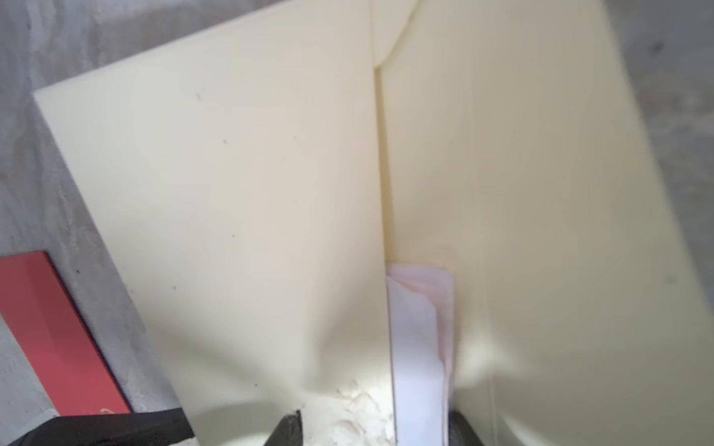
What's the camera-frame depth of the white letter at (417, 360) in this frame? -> 3.4 inches
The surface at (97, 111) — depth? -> 4.0 inches
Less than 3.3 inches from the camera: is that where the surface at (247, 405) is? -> No
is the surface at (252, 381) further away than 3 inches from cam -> Yes
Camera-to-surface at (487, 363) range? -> 3.1 inches
